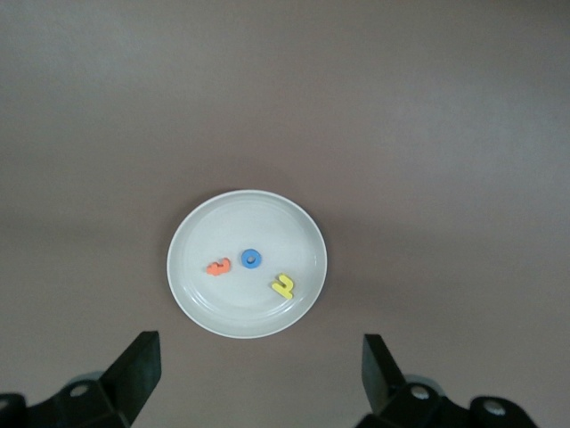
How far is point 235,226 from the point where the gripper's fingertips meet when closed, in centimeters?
27.8

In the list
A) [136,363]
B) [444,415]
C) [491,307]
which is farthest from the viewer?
[491,307]

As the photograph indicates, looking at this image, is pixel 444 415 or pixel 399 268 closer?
pixel 444 415

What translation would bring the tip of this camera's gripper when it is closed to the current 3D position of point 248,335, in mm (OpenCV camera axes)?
(-41, 100, 295)

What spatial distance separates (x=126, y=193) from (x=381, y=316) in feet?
1.253

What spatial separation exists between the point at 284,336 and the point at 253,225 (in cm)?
17.1

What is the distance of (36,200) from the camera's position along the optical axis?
0.403 meters

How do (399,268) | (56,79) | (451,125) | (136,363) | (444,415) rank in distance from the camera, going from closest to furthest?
(444,415) → (136,363) → (56,79) → (451,125) → (399,268)

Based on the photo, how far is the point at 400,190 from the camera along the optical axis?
0.454 meters

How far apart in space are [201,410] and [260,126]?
1.351 ft

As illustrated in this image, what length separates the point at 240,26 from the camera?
0.385 meters

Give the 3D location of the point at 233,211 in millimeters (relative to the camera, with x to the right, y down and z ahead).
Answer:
(-66, -5, 427)

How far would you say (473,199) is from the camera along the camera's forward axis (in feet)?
1.544

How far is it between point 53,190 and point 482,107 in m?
0.540

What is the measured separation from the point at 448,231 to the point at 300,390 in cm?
31.6

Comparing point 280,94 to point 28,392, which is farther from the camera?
point 28,392

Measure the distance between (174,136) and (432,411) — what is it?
1.259ft

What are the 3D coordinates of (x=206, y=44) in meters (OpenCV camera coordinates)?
(-0.091, -0.192, 0.385)

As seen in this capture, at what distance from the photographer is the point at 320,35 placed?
39.7cm

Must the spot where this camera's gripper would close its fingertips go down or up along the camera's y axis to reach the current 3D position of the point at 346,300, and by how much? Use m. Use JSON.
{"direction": "down", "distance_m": 0.060}

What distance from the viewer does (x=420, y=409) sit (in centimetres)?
9.7

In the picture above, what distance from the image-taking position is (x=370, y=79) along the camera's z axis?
41.6 centimetres

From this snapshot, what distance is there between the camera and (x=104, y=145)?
1.305ft

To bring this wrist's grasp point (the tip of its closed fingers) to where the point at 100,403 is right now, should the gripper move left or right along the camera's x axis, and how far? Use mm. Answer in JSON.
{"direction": "left", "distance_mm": 45}

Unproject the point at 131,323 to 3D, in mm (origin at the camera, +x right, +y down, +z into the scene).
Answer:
(-207, 143, 454)

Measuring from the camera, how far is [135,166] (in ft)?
1.337

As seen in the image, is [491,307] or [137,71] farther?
[491,307]
